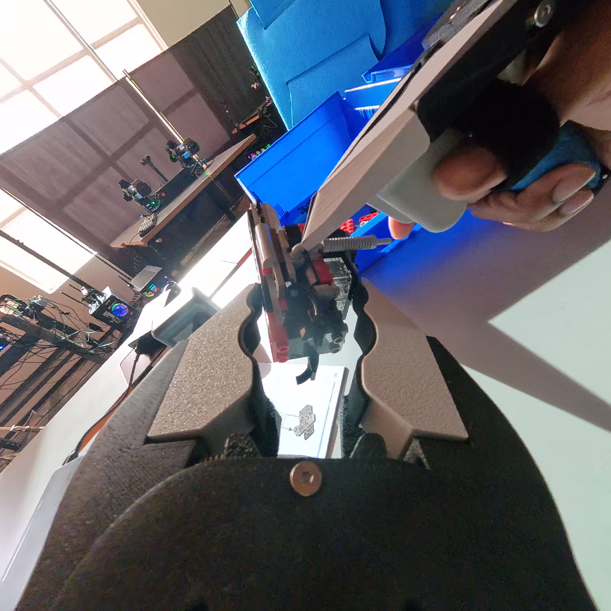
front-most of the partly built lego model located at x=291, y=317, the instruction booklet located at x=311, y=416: partly built lego model
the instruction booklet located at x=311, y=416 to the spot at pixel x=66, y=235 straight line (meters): 3.516
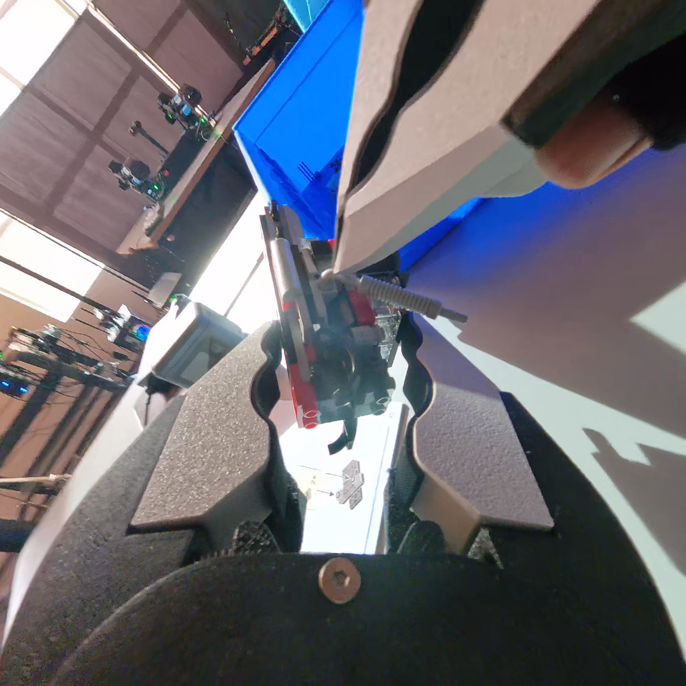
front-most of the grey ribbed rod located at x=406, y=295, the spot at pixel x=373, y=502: grey ribbed rod located at x=406, y=295
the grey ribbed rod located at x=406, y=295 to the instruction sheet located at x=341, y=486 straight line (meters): 0.125
